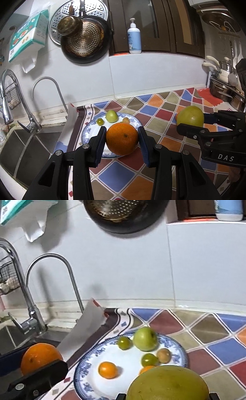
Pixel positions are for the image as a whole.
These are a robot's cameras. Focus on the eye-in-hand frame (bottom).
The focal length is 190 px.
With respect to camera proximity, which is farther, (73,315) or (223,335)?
(73,315)

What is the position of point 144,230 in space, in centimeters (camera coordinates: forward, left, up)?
(43.0, -4.2, 16.3)

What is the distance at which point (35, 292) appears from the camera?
0.772 m

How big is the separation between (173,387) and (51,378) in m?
0.102

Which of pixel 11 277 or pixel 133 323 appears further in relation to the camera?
pixel 11 277

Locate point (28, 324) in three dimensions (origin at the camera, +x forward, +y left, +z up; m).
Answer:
(0.628, 0.344, -0.066)

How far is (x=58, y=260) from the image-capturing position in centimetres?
61.9

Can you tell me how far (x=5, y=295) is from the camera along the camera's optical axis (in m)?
1.006

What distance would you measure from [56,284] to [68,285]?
6.3cm

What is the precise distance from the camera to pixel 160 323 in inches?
18.14

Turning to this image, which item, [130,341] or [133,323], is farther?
[133,323]

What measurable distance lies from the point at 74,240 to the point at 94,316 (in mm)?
238

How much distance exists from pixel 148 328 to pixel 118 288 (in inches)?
7.54

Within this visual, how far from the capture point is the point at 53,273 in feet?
2.166

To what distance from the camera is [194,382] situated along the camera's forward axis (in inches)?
3.34

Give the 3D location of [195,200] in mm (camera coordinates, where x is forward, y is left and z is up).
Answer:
(401, -154, 251)

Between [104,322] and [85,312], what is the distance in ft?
0.239

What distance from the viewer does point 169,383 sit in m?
0.085

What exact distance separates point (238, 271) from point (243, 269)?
0.039 feet

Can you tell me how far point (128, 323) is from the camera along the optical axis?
518mm

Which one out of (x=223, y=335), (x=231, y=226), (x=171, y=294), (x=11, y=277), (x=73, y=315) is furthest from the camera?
(x=11, y=277)

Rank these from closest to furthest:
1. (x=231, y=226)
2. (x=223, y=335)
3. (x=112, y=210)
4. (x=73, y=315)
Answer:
(x=231, y=226), (x=223, y=335), (x=112, y=210), (x=73, y=315)

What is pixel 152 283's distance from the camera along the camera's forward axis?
47.3 cm
